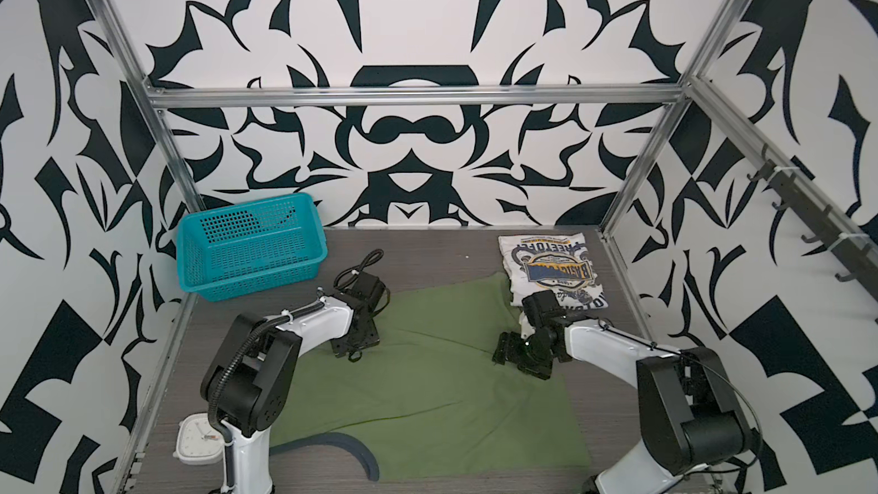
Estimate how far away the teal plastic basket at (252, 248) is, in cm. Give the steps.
Actual size ≈ 36.9 cm
Edge pixels: (177, 260), (326, 235)
Size in pixels = √((326 − 177)² + (260 − 235)²) = 151 px
Focal length ≈ 420 px
Distance from the camera = focal length × actual size ÷ size in pixels = 420 × 36.9 ÷ 151 = 102.6 cm
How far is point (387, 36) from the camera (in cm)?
87.4
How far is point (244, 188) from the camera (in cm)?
117.8
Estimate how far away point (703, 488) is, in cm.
80.4
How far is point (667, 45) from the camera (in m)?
0.887
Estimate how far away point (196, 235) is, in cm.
114.9
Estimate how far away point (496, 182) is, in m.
1.183
